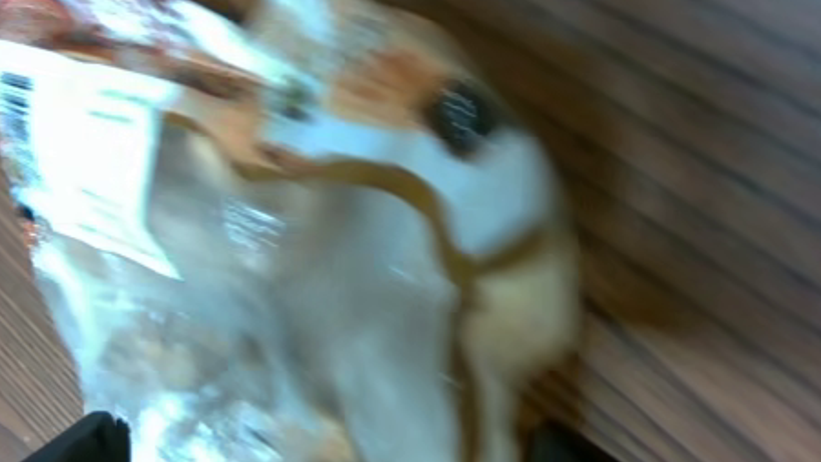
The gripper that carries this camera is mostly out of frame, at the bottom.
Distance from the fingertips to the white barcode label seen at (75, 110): 8.0 cm.
